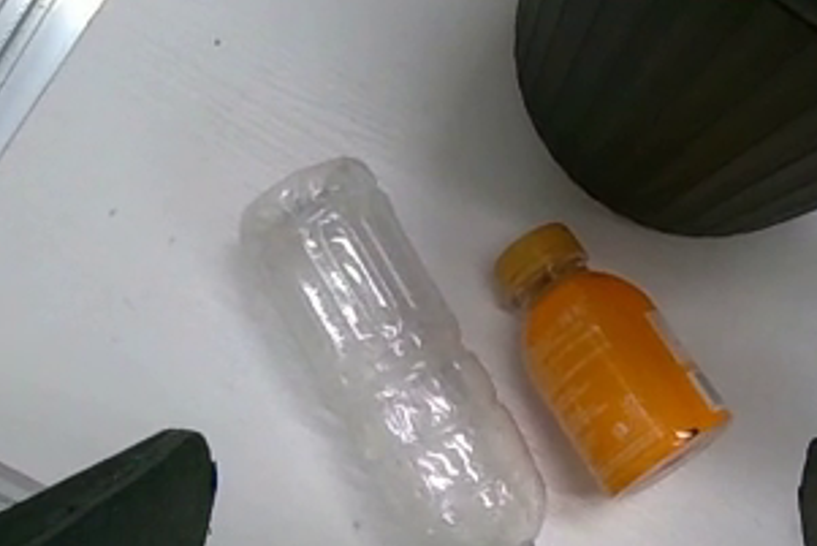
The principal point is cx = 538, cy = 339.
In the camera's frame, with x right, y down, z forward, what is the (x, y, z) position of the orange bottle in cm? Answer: (3.8, 2.6, 43.2)
